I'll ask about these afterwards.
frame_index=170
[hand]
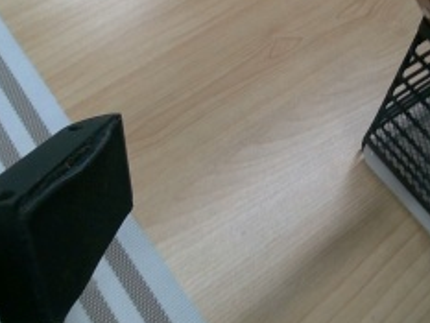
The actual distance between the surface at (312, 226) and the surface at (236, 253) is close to 1.9 inches.
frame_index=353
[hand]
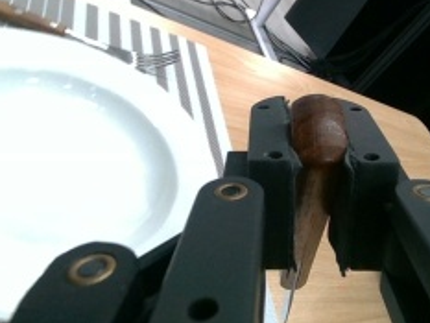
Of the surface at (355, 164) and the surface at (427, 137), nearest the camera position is the surface at (355, 164).
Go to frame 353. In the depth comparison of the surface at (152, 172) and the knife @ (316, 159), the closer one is the knife @ (316, 159).
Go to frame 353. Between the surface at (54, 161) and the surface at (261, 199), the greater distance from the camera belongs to the surface at (54, 161).
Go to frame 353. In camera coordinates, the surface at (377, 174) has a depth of 3.1 inches.
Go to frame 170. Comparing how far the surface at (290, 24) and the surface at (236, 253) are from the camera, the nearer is the surface at (236, 253).
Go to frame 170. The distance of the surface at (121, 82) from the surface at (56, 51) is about 2.4 inches.
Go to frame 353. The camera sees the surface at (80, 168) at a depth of 11.5 inches.
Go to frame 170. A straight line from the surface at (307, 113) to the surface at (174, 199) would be 4.3 inches long.
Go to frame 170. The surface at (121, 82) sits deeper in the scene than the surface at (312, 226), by 2.3 inches.
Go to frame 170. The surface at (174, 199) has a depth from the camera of 10.3 inches.
